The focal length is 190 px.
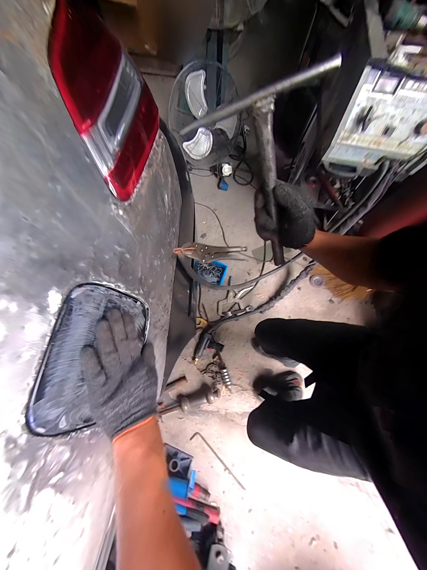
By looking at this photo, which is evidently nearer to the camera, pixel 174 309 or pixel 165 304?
pixel 165 304

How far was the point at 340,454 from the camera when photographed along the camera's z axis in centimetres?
47.6

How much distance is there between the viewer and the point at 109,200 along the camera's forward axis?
0.309 metres

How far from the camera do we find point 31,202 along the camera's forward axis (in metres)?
0.226

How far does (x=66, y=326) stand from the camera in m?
0.241

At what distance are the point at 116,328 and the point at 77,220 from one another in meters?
0.163

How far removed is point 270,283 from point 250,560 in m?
1.358

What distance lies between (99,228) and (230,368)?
41.62 inches

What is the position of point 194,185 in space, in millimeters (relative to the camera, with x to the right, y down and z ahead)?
(-148, -774, 1472)

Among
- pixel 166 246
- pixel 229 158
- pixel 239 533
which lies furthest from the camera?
pixel 229 158

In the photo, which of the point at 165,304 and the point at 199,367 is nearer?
the point at 165,304

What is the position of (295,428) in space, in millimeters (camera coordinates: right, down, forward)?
(241, 420, 552)

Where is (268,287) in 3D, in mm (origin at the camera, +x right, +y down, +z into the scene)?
(366, 19, 1258)

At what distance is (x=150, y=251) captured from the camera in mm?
383

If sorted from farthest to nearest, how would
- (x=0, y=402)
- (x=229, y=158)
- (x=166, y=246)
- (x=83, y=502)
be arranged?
(x=229, y=158) > (x=166, y=246) > (x=83, y=502) > (x=0, y=402)

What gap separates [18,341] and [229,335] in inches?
42.35

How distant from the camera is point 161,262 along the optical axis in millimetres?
420

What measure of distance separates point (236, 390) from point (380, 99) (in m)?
1.384

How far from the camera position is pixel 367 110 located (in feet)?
2.117

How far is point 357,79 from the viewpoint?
643 mm

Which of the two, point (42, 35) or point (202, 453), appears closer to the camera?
point (42, 35)

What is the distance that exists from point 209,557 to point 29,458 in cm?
119.4

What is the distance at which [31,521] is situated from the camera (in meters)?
0.203
